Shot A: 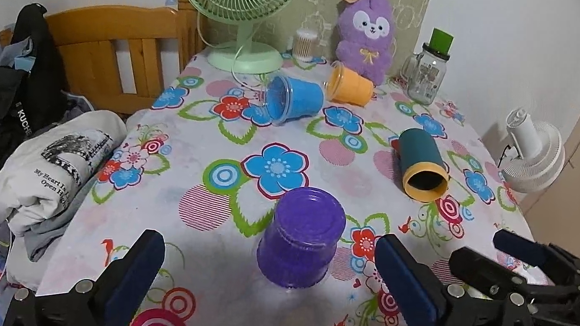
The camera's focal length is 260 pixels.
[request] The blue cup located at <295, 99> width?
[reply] About 8.9 centimetres, judging by the image.
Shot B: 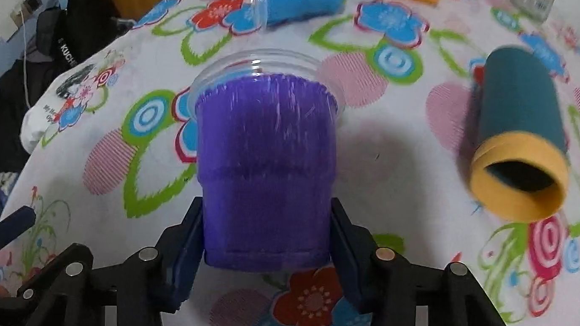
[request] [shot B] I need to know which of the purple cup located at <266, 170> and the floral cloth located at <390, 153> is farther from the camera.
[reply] The floral cloth, I'd say.
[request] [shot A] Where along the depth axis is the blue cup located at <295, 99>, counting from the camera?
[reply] It's 36.0 centimetres away.
